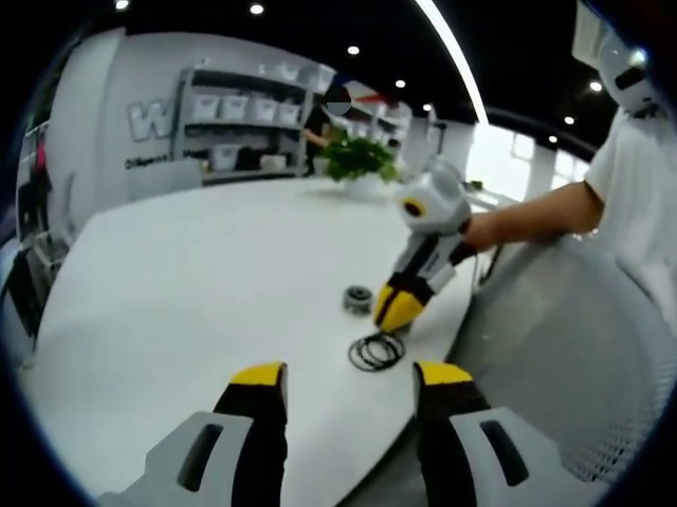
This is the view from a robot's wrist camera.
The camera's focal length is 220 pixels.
what depth is the spot at 505,113 at
Answer:
That's 288.4 centimetres.
Estimate the distance from the camera to the spot at 322,369.
Answer:
Somewhere near 20.3 centimetres.
From the camera, how far is the spot at 339,433?
Answer:
Around 14.3 centimetres.
